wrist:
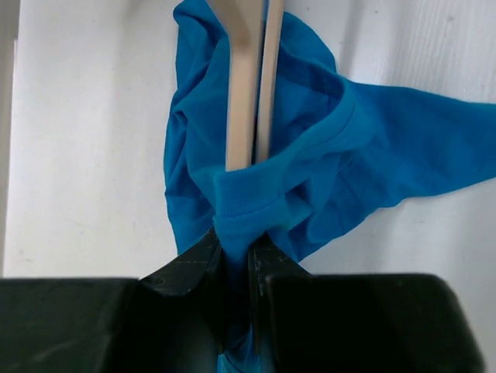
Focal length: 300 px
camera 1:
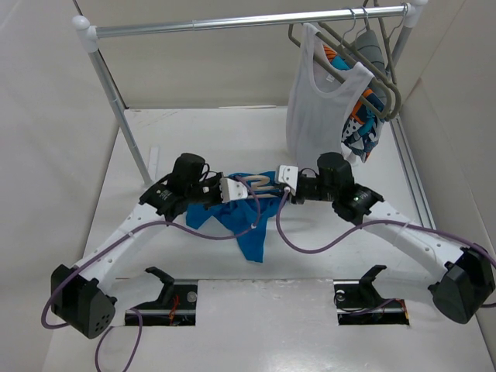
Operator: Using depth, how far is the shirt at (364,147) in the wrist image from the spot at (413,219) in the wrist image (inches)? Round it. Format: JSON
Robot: {"result_in": 3}
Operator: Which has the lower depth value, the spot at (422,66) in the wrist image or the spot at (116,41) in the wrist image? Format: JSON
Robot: {"result": "spot at (422,66) in the wrist image"}
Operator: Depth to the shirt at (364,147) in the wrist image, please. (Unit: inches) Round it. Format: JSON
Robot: {"result_in": 10}
